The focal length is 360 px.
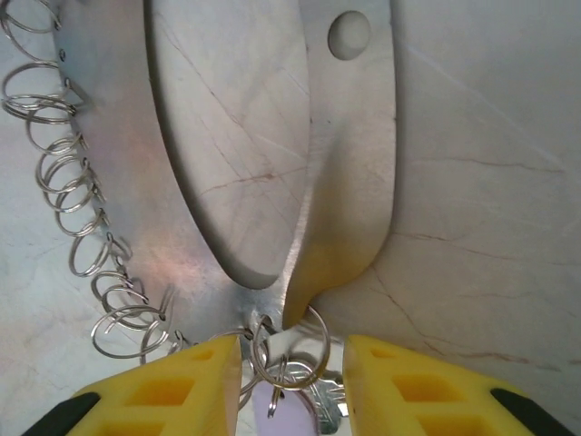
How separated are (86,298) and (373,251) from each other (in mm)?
145

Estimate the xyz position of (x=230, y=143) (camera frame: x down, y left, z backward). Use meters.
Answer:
(-0.021, 0.015, -0.098)

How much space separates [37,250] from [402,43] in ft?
0.644

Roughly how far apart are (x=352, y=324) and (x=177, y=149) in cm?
7.3

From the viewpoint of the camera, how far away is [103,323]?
0.537ft

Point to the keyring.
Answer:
(290,355)

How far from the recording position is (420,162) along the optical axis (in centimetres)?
7.3

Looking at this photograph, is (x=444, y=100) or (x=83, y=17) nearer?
(x=444, y=100)

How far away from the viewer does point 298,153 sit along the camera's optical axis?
0.088 metres

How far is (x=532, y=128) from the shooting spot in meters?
0.062

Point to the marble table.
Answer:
[490,227]

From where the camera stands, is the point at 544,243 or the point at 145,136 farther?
the point at 145,136

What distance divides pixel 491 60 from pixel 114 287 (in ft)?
0.494

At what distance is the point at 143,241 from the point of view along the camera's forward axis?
13.0 cm

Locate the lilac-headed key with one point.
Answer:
[284,411]

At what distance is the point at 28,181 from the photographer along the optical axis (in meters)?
0.170

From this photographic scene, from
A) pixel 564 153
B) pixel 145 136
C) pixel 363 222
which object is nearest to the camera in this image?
pixel 564 153

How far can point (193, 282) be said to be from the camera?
4.72 inches

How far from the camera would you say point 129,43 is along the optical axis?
11.0 centimetres

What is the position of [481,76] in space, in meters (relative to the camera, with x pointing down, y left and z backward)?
(-0.026, -0.035, -0.064)
